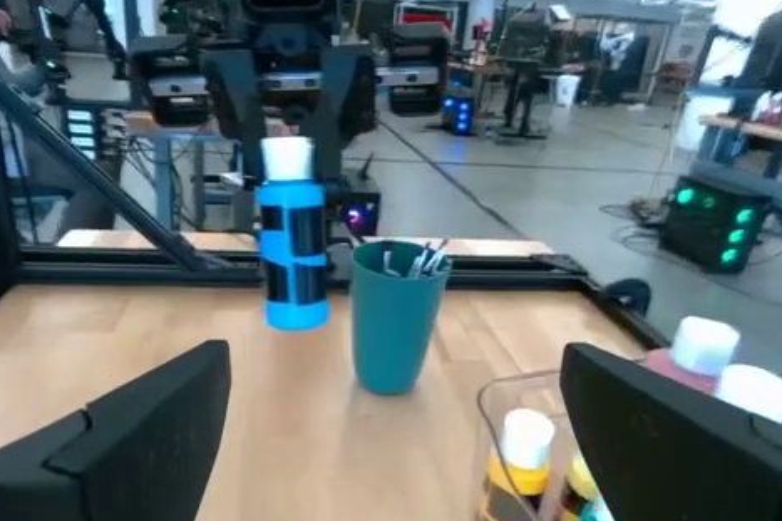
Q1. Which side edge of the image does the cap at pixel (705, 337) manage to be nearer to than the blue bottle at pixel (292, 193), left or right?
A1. right

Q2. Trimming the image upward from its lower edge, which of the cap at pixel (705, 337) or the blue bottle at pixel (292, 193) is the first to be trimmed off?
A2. the cap

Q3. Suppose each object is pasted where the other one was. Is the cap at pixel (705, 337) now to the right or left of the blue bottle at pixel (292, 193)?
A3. left

